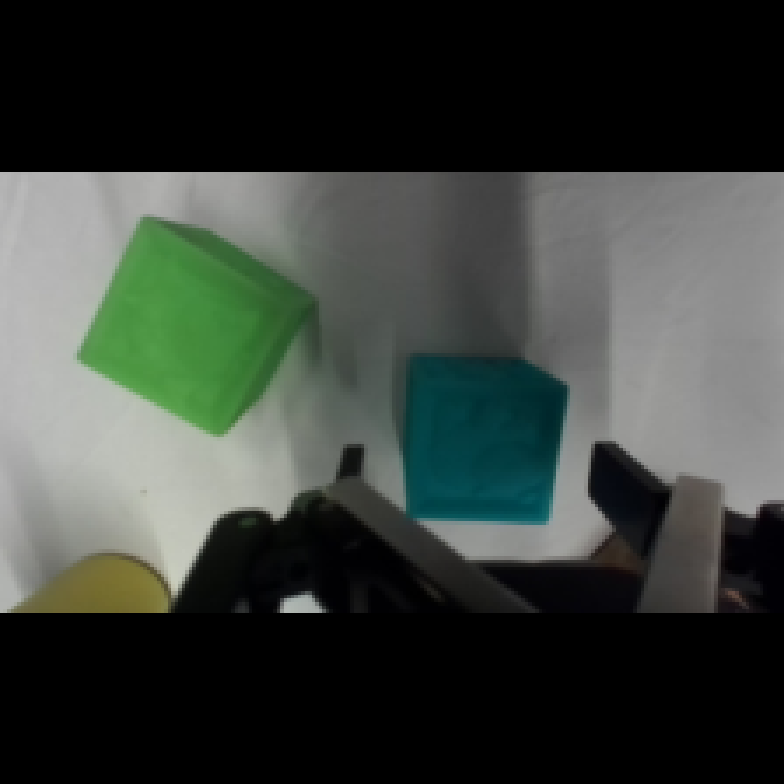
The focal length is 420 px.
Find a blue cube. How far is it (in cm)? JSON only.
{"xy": [484, 435], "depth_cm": 15.5}
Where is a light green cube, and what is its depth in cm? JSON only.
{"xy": [190, 323], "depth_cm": 14.2}
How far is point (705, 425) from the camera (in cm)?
20.7
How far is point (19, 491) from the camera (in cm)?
21.3
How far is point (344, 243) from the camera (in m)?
0.185
